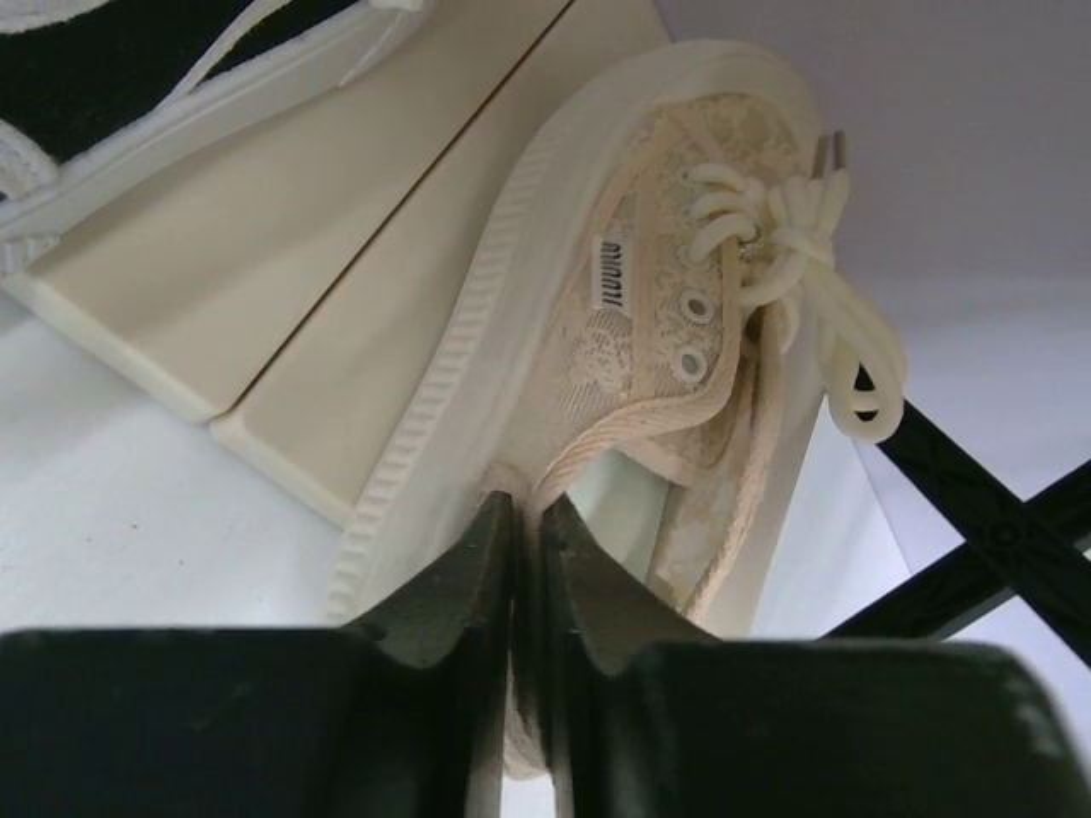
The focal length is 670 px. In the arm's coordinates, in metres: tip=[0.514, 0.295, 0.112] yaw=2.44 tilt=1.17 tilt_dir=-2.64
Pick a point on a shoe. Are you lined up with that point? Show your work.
Shoe: at (120, 86)
Spot straight below the gripper: (401, 508)
Gap right in the picture ≈ -0.085 m
Gap up in the picture ≈ 0.065 m
Picture right, in the arm's axes = (cos(yaw), sin(yaw)) = (cos(2.44), sin(2.44)) = (-0.764, 0.645)
Picture up, in the arm's axes = (-sin(yaw), cos(yaw)) = (-0.645, -0.764)
Move = gap right · picture right + gap up · picture up = -0.085 · (-0.764, 0.645) + 0.065 · (-0.645, -0.764) = (0.023, -0.104) m
Target = tip + move = (0.514, 0.295) + (0.023, -0.104) = (0.537, 0.191) m
Distance to move = √(0.023² + (-0.104)²) = 0.107 m
Lined up (within 0.02 m)? 0.107 ≥ 0.02, so no
